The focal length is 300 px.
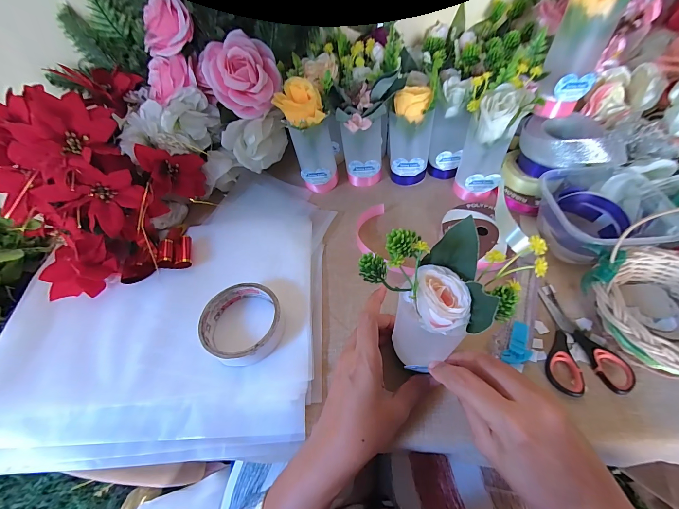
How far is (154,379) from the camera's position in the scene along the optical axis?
0.306 m

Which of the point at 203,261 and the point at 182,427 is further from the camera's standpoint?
the point at 203,261

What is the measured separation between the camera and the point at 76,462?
0.283 metres

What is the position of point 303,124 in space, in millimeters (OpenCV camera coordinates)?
(-46, -163, 372)

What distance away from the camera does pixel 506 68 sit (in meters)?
0.335

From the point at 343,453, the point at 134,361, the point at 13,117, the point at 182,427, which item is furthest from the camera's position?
the point at 13,117

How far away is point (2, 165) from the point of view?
1.138 feet

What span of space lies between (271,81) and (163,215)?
0.780 ft

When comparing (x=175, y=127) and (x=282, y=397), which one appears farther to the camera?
(x=175, y=127)

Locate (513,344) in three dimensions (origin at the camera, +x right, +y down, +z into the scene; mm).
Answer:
(171, 89, 294)

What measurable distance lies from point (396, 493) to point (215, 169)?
0.494 meters

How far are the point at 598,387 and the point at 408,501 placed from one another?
24.9cm

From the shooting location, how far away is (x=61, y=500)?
1.899 ft

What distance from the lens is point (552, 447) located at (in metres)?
0.179

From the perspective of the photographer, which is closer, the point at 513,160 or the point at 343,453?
the point at 343,453

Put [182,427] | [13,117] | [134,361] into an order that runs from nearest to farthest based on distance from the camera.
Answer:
[182,427], [134,361], [13,117]

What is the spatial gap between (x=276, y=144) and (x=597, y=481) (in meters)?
0.471

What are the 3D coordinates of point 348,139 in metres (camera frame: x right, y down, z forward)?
(0.013, -0.164, 0.423)

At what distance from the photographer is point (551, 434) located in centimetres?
18.0

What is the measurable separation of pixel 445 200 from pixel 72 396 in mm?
500

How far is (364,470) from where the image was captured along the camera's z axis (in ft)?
1.304

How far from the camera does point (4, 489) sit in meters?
0.533

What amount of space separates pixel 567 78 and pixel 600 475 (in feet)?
1.283
